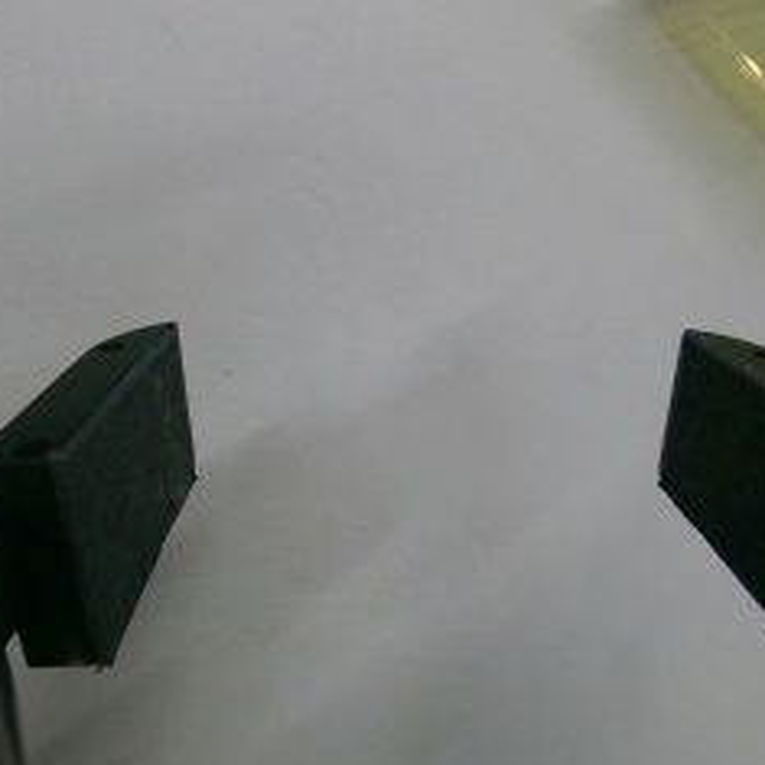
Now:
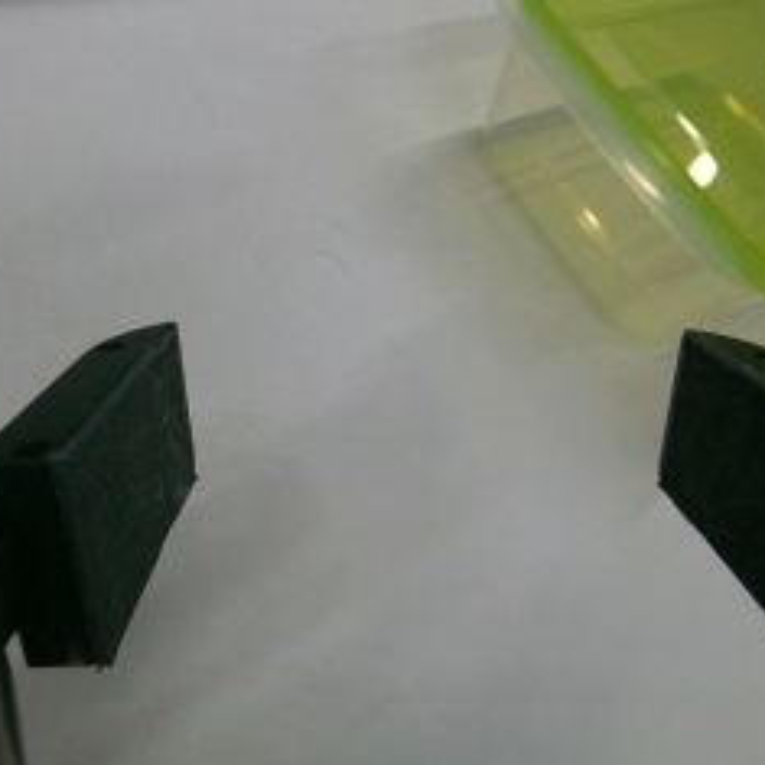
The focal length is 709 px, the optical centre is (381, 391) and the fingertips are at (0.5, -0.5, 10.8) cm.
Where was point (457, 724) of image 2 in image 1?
[468, 704]
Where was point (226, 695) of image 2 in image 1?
[233, 680]
